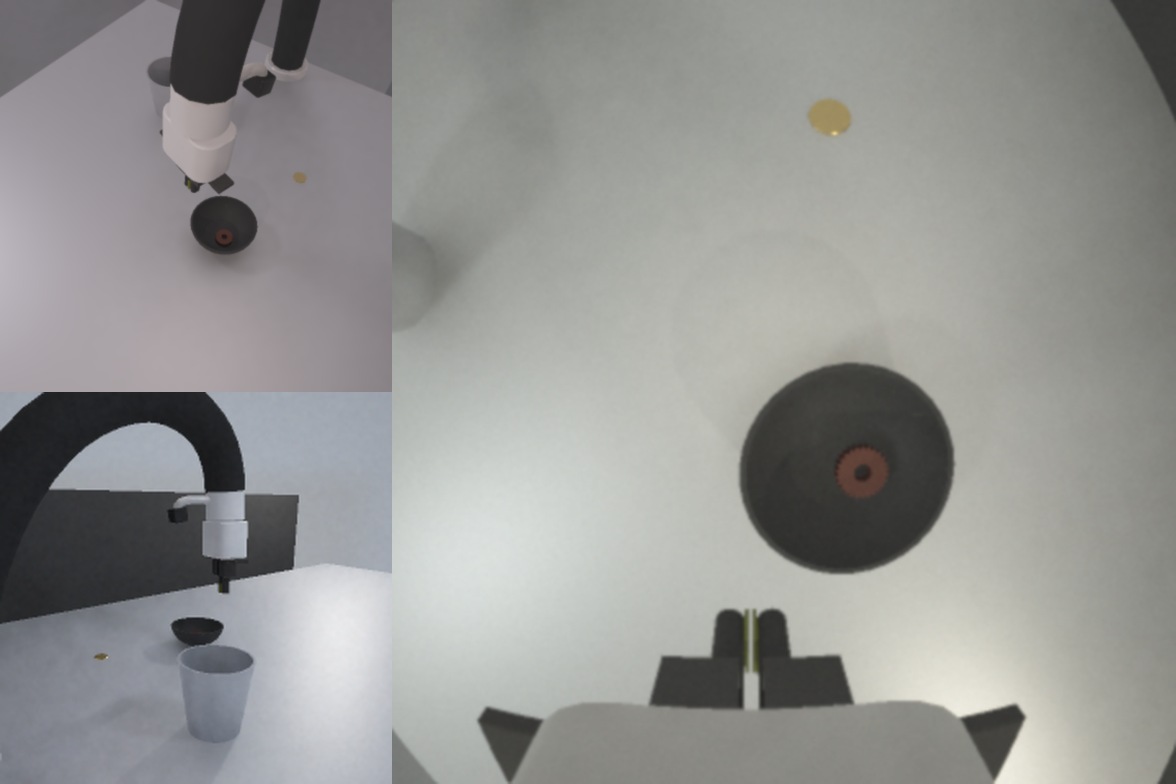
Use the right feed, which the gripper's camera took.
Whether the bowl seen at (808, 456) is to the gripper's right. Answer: yes
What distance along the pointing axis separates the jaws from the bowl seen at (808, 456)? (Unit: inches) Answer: That'd be 3.9 in.
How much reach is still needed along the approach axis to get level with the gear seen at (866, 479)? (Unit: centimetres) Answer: Still 8.9 cm.
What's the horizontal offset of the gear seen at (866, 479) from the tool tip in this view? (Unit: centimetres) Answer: Maybe 5.8 cm right.
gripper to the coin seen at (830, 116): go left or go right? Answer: That's right.
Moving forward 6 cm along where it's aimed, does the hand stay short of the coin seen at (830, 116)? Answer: yes
